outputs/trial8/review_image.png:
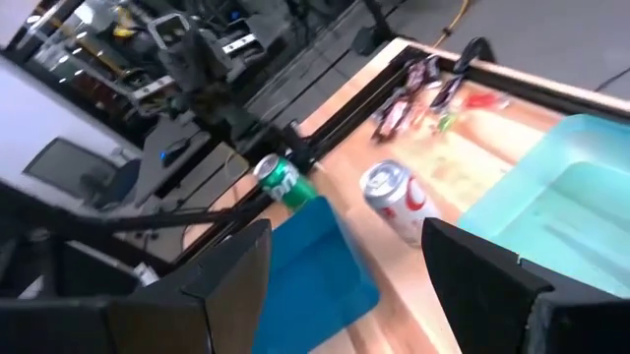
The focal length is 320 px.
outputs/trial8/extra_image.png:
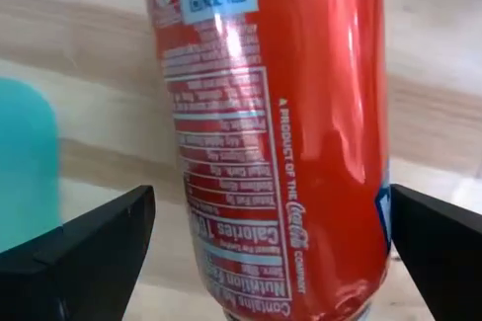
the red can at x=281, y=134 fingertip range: 42mm
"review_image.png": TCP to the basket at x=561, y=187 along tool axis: 247mm
